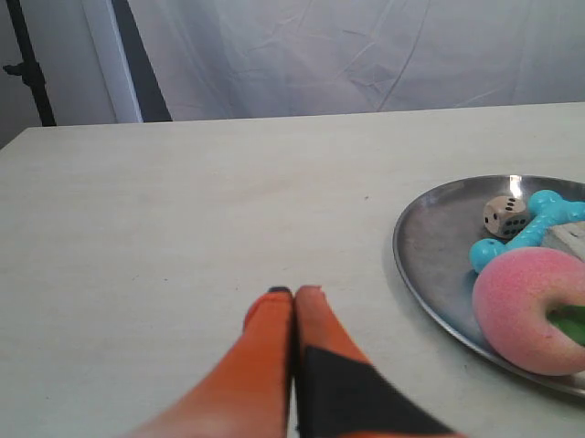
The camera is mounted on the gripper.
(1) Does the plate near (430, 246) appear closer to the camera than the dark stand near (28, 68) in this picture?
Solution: Yes
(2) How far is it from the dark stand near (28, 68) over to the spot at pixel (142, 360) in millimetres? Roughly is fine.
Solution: ~614 millimeters
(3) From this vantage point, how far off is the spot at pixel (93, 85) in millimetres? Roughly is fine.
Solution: About 780 millimeters.
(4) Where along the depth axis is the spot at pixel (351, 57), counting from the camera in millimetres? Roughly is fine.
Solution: Around 724 millimeters.
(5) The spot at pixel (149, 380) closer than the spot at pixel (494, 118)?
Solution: Yes
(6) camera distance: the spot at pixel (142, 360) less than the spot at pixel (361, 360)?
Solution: No
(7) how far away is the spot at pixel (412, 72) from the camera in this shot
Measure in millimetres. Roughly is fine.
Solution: 734 millimeters, roughly.
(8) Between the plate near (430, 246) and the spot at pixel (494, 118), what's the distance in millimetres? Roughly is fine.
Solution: roughly 332 millimeters
